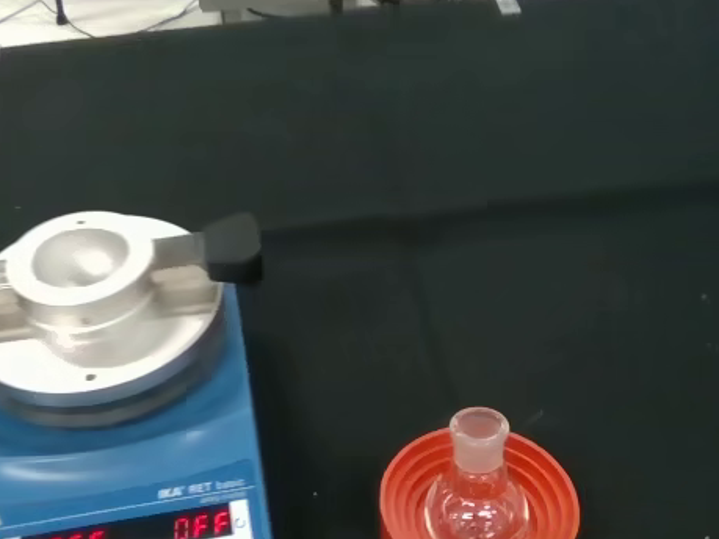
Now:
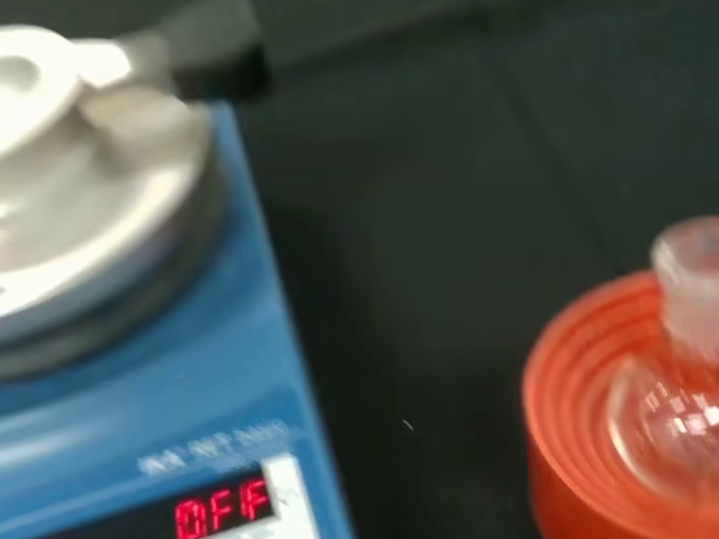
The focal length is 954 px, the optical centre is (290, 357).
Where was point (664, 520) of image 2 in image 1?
out of view
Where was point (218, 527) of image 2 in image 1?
[198, 535]
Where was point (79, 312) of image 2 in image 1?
[133, 397]
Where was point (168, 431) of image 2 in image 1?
[175, 475]
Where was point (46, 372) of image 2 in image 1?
[105, 428]
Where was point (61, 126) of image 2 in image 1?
[138, 284]
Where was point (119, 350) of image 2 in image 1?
[151, 421]
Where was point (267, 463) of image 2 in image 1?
[230, 501]
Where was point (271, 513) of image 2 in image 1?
[229, 531]
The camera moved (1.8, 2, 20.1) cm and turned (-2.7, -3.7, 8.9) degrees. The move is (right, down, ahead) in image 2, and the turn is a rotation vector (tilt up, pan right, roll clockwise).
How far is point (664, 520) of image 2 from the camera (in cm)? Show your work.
In image 1: out of view, so can't triangulate
Estimated depth ≈ 24.3 cm
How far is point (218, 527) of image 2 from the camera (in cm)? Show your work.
In image 1: (198, 535)
Lens distortion: small
Without the rotation = (198, 535) rotated by (2.7, 3.7, -8.9) degrees = (285, 496)
Shift in x = 285 - 218 = 67 px
Pixels from centre = 285 - 290 = -5 px
Depth = (focal length × move right - pixels from centre × move ahead) / shift = (954 × 1.8 - (-5) × 20.1) / 67 = (1717.2 - (-100.5)) / 67 = 1817.7 / 67 = 27.1 cm
